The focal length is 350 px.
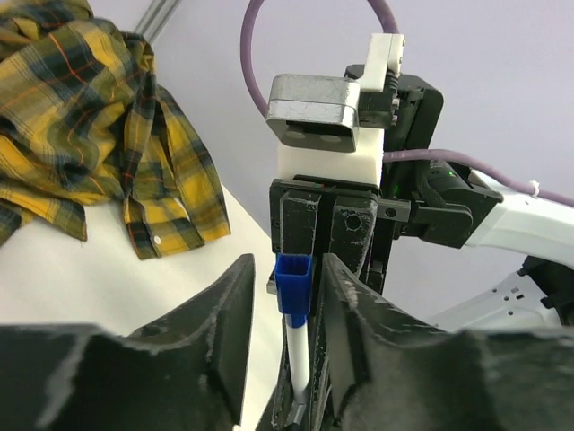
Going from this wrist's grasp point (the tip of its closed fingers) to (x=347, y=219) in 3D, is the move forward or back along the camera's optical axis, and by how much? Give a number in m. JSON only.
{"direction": "forward", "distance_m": 0.028}

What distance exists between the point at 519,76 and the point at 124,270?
2.331 feet

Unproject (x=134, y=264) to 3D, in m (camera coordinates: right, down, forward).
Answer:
(-0.202, 0.063, 0.446)

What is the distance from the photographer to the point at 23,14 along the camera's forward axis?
0.401 m

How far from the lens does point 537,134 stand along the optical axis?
0.630 m

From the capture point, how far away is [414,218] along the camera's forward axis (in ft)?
0.854

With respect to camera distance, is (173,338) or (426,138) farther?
(426,138)

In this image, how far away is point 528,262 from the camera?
1.400ft

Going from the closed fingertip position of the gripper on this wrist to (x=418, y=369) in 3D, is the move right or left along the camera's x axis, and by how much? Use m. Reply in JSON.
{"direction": "right", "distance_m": 0.016}

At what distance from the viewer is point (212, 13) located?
73.3 centimetres

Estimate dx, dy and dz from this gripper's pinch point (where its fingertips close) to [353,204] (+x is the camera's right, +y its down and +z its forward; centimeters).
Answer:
(3.3, -2.5, 2.9)

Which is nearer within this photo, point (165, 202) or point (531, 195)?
point (531, 195)

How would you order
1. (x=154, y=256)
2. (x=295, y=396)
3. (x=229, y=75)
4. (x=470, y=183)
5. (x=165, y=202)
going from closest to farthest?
(x=295, y=396) < (x=470, y=183) < (x=154, y=256) < (x=165, y=202) < (x=229, y=75)

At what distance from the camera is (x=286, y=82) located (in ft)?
0.506

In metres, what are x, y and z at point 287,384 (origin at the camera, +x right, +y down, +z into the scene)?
(-0.003, 0.087, 0.179)

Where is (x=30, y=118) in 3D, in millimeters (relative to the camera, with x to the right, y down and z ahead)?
(-263, -97, 346)

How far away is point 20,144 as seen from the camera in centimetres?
35.8

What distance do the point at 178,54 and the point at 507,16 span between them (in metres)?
0.653

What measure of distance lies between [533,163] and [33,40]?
79.3 centimetres

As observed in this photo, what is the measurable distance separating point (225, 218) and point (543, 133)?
0.588m

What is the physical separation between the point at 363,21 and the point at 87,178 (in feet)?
1.829

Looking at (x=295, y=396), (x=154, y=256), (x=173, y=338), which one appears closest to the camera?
(x=173, y=338)

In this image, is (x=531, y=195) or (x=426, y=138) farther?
(x=531, y=195)

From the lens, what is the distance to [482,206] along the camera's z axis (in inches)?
10.86

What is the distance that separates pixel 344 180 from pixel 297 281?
8.3 cm

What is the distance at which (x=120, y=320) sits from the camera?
0.382m

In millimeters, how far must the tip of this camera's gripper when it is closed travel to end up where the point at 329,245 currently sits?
43
